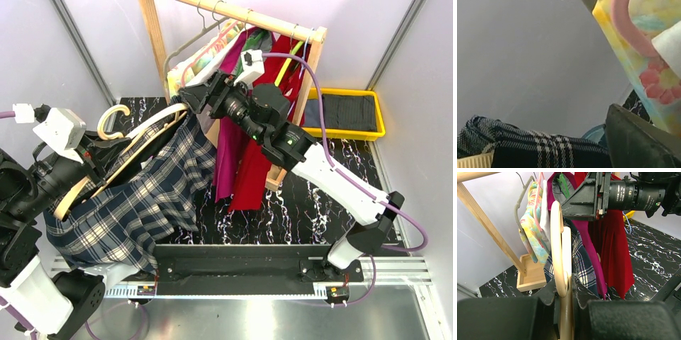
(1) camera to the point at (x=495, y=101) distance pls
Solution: Around 68.4 cm
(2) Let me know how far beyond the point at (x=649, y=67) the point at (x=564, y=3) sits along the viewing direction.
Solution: Around 47.7 cm
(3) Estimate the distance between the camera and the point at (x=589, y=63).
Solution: Around 79.7 cm
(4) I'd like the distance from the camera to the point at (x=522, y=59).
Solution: Around 69.6 cm
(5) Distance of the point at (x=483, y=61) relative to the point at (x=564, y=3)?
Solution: Around 23.1 cm
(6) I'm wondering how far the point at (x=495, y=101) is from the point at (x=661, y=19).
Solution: Around 51.3 cm
